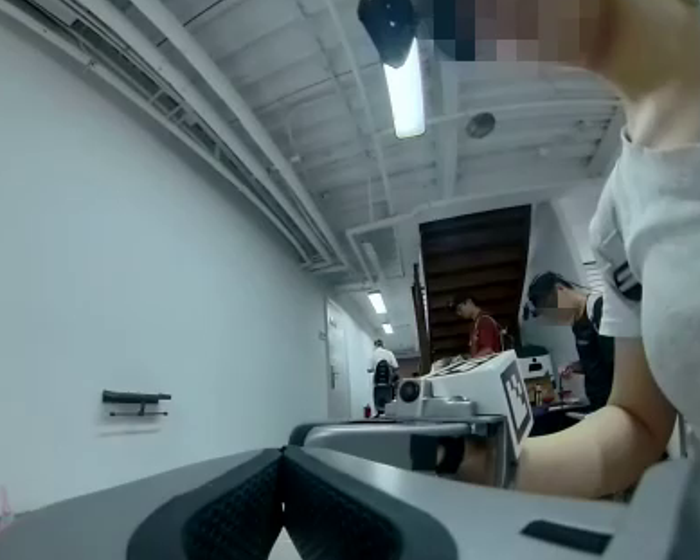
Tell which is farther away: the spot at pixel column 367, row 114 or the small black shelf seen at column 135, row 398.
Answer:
spot at pixel column 367, row 114
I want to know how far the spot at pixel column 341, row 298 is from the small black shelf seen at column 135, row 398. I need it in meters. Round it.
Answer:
3.7
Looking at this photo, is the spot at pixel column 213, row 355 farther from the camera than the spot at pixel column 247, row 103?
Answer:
no
